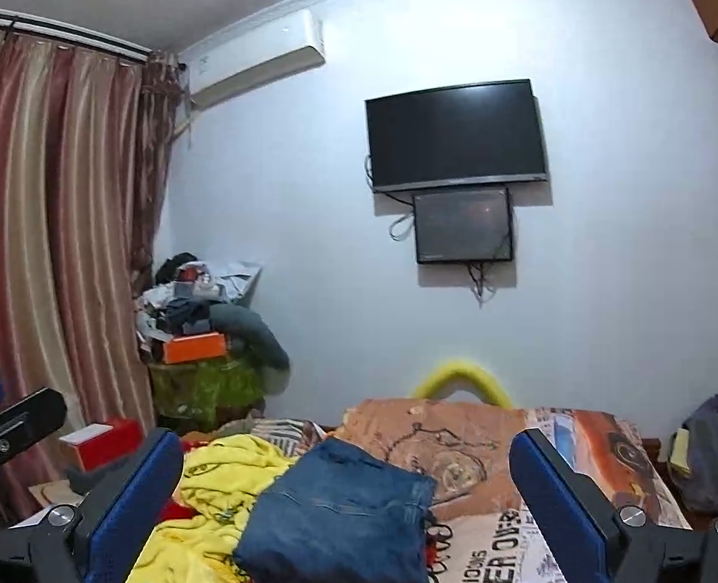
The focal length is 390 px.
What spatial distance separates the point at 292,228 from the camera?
1870 mm

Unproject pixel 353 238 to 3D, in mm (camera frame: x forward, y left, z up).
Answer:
(1756, 25, 240)

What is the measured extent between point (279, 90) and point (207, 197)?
2.388 feet

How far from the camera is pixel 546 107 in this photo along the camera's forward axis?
4.490ft

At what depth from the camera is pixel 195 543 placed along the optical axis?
0.49 meters

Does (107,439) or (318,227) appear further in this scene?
(318,227)

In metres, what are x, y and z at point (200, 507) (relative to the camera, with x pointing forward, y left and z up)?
(0.609, 0.300, -0.406)

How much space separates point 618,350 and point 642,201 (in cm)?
62.2

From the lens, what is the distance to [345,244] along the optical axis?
1770 mm

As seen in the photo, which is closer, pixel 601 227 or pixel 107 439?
pixel 107 439

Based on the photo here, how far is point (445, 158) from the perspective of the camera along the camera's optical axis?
4.895ft

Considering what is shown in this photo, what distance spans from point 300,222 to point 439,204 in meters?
0.69

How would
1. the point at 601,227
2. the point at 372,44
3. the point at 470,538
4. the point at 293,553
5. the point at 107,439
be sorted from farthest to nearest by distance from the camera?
the point at 372,44
the point at 601,227
the point at 107,439
the point at 470,538
the point at 293,553

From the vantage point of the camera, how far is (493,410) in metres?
0.91

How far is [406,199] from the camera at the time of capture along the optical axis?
1.65 metres

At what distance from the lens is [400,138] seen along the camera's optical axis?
1.56 m

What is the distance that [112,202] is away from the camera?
1711 millimetres

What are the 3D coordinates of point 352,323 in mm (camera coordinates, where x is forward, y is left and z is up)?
(1789, 32, -148)

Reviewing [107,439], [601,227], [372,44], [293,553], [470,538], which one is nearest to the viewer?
[293,553]

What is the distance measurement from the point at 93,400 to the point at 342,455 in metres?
1.58

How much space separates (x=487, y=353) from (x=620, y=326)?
594 mm

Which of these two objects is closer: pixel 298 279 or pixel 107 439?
pixel 107 439

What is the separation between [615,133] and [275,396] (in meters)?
2.08
